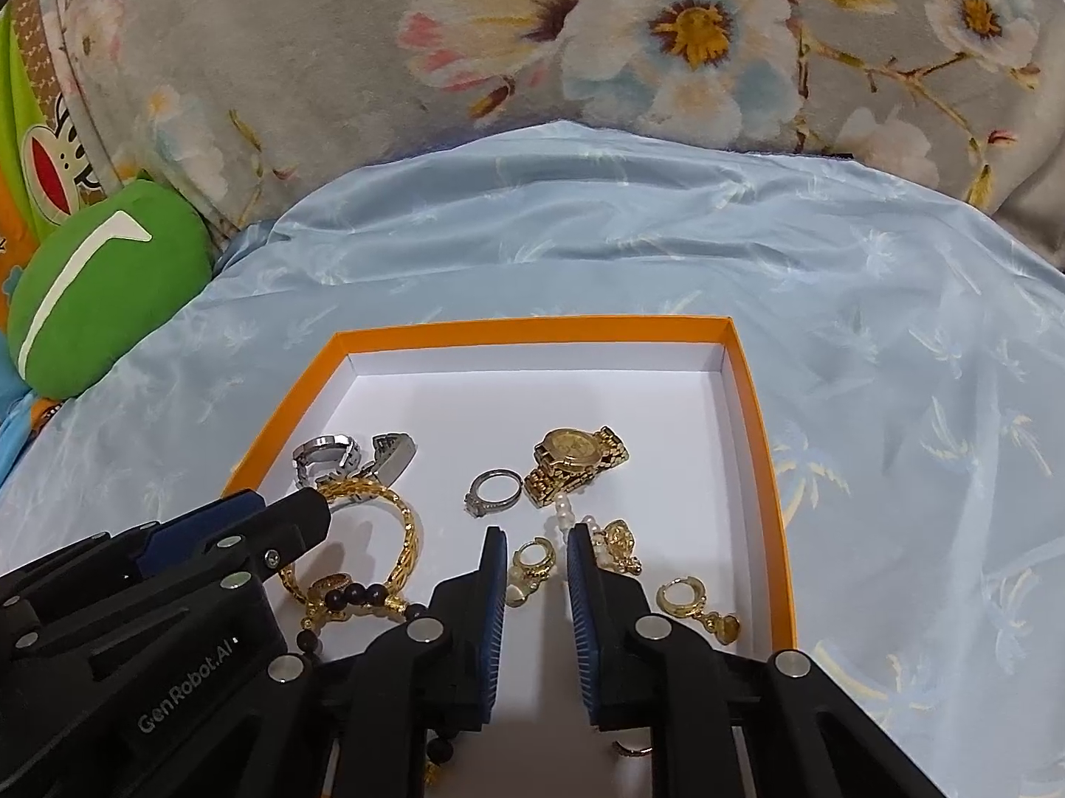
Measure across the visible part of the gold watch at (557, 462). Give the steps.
True size ≈ 4.0 cm
Edges: (524, 481), (613, 432)
Size in the image = √((613 − 524)² + (481 − 432)²) = 102 px
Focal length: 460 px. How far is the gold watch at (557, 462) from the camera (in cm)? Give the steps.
Distance = focal length × true size ÷ size in the image = 460 × 4.0 ÷ 102 = 18.0 cm
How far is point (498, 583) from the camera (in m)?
0.10
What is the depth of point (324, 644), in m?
0.14
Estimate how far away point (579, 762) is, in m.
0.11
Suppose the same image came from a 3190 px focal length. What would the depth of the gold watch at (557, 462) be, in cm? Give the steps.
Distance = focal length × true size ÷ size in the image = 3190 × 4.0 ÷ 102 = 125.1 cm
